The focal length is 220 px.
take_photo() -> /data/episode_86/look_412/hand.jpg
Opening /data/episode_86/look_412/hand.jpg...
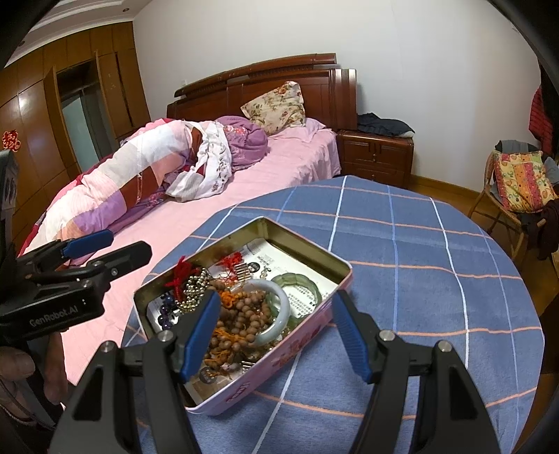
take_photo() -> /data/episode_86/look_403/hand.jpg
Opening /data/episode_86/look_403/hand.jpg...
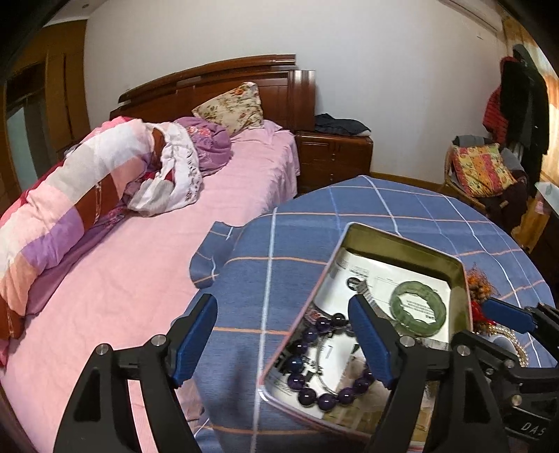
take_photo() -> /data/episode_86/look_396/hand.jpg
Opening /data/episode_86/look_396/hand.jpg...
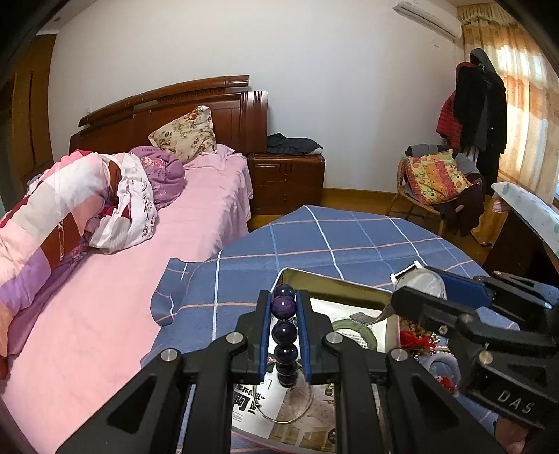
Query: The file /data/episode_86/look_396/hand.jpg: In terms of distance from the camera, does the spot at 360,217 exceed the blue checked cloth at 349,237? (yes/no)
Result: yes
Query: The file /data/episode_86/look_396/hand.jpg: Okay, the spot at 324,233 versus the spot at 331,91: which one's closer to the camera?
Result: The spot at 324,233 sits closer.
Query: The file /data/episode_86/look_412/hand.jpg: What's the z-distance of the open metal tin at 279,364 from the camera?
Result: 16.6 cm, roughly.
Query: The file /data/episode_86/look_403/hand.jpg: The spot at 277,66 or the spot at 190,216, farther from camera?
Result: It's the spot at 277,66.
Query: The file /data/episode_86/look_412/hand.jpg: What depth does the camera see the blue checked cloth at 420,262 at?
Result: Looks like 23.1 cm.
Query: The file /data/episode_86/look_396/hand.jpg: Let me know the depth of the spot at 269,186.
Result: Looks like 148.4 cm.
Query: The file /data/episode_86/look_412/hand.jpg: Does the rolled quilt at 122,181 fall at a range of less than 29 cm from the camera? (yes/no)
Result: no
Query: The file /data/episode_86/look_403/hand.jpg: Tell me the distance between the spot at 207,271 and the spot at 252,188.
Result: About 40.8 cm, straight-line.
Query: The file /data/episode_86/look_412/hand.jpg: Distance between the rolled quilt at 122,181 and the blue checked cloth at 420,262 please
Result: The distance is about 88.2 cm.
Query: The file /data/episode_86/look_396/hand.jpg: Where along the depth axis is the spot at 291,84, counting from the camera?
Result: 137.8 cm from the camera.
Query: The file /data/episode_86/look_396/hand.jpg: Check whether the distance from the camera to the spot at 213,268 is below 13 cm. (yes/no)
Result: no
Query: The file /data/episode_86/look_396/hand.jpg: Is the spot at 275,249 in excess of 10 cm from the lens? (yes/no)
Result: yes
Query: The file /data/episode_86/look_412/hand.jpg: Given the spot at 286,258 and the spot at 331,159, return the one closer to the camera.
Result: The spot at 286,258.
